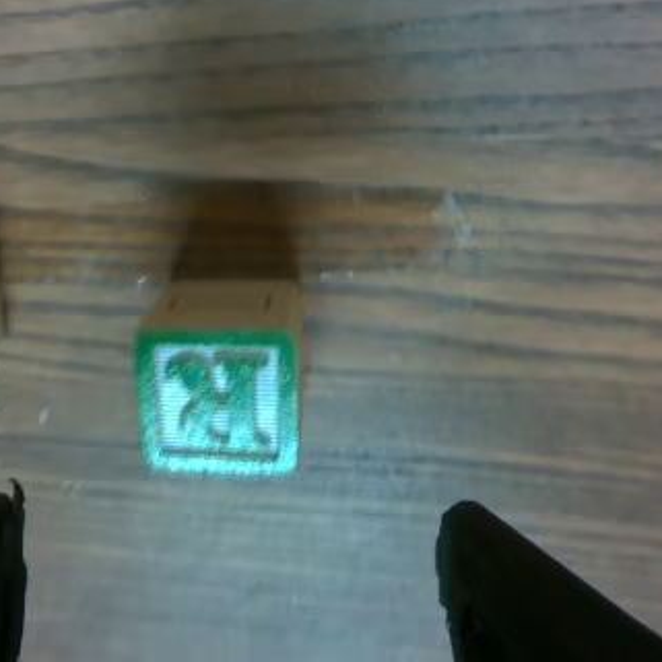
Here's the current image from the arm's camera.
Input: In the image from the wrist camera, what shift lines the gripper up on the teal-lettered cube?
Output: 0.5 centimeters left and 1.5 centimeters up.
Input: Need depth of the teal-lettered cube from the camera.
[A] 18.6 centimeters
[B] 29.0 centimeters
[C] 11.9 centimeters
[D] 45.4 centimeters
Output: [C] 11.9 centimeters
